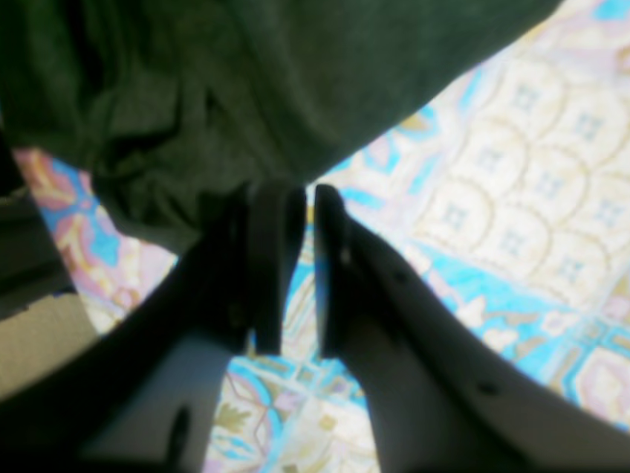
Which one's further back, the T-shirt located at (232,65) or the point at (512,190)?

The point at (512,190)

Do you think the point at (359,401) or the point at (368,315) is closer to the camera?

The point at (368,315)

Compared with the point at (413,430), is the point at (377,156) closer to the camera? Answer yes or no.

No

